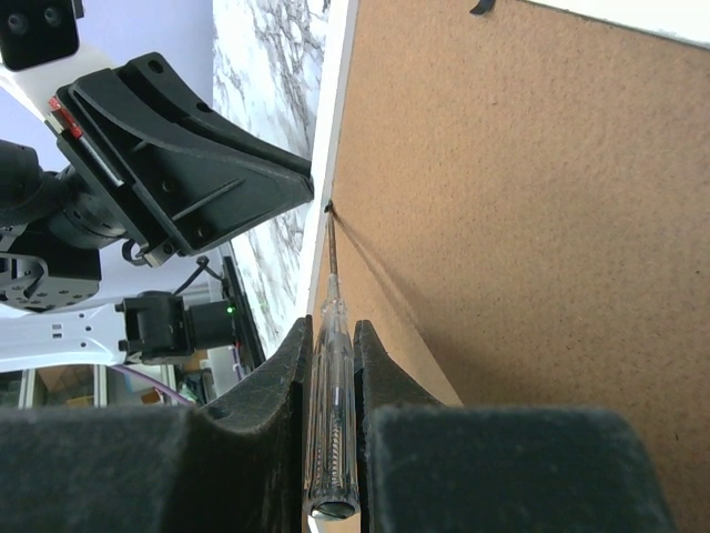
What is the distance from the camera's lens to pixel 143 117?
20.9cm

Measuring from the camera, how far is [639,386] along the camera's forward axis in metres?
0.08

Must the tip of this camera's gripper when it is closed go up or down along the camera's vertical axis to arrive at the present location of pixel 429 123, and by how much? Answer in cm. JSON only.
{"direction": "up", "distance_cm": 6.3}

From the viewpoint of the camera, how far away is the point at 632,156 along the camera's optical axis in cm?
7.8

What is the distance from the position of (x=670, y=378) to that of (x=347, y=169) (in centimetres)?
13.9

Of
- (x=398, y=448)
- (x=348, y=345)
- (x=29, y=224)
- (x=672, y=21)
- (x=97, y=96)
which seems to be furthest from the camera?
(x=29, y=224)

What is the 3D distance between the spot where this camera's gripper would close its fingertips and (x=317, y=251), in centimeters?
8.2

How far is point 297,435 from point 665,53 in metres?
0.09

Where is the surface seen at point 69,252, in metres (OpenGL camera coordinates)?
(-0.205, 0.012, -0.305)

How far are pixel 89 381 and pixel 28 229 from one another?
269.6 cm

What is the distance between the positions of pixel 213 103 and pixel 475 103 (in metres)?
0.58

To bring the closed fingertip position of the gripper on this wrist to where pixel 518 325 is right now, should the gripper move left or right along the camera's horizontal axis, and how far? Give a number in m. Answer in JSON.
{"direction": "right", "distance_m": 0.046}

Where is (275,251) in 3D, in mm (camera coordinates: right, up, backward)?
(-74, 16, -392)

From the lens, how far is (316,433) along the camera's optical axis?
0.313 ft

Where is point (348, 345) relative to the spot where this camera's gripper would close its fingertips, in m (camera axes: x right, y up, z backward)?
(0.003, -0.002, 0.025)

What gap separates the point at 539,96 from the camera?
0.307 feet

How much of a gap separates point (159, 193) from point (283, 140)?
0.428ft

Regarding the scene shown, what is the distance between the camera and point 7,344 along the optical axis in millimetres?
444

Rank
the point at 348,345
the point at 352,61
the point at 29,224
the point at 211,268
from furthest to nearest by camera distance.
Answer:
the point at 211,268
the point at 29,224
the point at 352,61
the point at 348,345

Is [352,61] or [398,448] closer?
[398,448]

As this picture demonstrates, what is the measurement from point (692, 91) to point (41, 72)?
0.872ft

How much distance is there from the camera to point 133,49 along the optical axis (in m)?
0.57

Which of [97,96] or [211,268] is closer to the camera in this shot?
[97,96]

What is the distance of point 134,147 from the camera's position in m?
0.22

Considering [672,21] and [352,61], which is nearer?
[672,21]

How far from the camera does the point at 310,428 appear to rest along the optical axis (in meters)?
0.09

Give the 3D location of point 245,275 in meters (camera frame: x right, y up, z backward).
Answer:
(-0.139, -0.008, -0.536)
